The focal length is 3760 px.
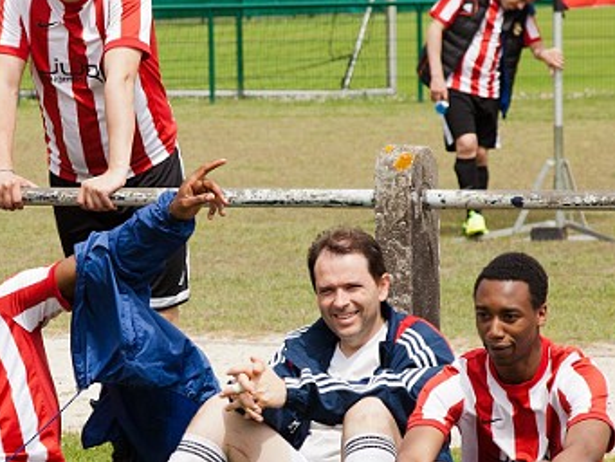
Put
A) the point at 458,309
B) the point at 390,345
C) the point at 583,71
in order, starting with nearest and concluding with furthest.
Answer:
the point at 390,345 → the point at 458,309 → the point at 583,71

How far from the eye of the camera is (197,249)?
25256 mm

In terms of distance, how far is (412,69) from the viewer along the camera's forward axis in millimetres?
55138

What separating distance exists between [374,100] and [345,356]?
4006 centimetres

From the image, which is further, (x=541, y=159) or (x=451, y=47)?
(x=541, y=159)

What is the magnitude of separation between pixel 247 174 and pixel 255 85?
2339cm

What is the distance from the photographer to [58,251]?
2495cm

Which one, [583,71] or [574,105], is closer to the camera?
[574,105]

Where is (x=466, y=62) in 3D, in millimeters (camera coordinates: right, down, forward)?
(1133, -1205, 26920)

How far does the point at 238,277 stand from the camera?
22688mm

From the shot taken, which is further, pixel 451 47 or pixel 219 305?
pixel 451 47

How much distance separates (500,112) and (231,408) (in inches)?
675

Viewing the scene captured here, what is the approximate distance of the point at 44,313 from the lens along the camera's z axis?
11326mm

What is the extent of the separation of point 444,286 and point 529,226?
16.0 feet

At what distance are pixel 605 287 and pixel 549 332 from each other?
296 centimetres

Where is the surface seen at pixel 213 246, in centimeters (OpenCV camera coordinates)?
(-64, 10, 2562)

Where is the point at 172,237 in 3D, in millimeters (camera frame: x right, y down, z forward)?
(-393, 18, 10913)

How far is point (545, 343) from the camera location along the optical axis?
32.5ft

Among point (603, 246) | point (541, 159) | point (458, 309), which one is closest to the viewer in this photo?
point (458, 309)

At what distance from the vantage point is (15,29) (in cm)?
1237

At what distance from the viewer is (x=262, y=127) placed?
42.6m

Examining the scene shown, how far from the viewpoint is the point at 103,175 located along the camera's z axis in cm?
1138

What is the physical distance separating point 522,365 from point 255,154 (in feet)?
87.2
